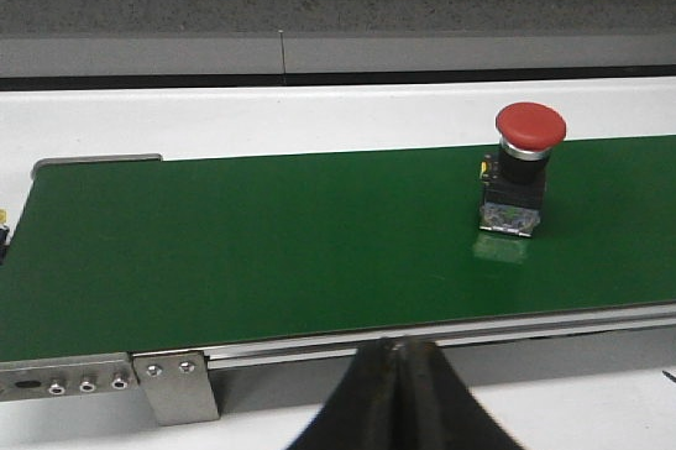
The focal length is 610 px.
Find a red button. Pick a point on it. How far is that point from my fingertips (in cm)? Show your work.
Where the fingertips would meet: at (394, 419), depth ≈ 11.6 cm
Red button: at (528, 125), depth ≈ 33.2 cm
Forward = object depth - fingertip depth = 33.2 - 11.6 = 21.6 cm
Right of the fingertips ≈ 7.2 cm
Down from the fingertips ≈ -9.8 cm
Total distance = √(forward² + right² + down²) = √(21.6² + 7.2² + (-9.8)²) = 24.8 cm
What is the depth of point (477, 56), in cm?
62.0
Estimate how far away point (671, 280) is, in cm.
36.2
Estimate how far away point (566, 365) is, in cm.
40.3
